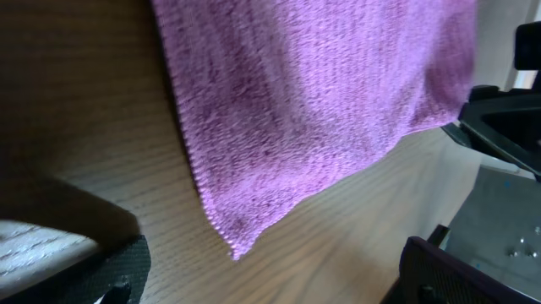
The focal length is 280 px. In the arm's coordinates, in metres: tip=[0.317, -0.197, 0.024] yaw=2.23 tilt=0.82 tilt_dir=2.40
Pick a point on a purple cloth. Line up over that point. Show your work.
Purple cloth: at (310, 78)
Spot straight below the gripper: (216, 215)
Offset right in the picture ≈ 0.060 m
Offset up in the picture ≈ 0.053 m
Picture right, in the arm's axes = (cos(yaw), sin(yaw)) = (cos(2.23), sin(2.23)) = (-0.612, 0.790)
Picture up, in the arm's axes = (-sin(yaw), cos(yaw)) = (-0.790, -0.612)
Move = offset right · picture right + offset up · picture up = 0.060 · (-0.612, 0.790) + 0.053 · (-0.790, -0.612) = (-0.079, 0.015) m
Target = tip + move = (0.317, -0.197) + (-0.079, 0.015) = (0.238, -0.182) m
Distance to move = √((-0.079)² + 0.015²) = 0.080 m
Lined up already (within 0.02 m)? 0.080 ≥ 0.02, so no
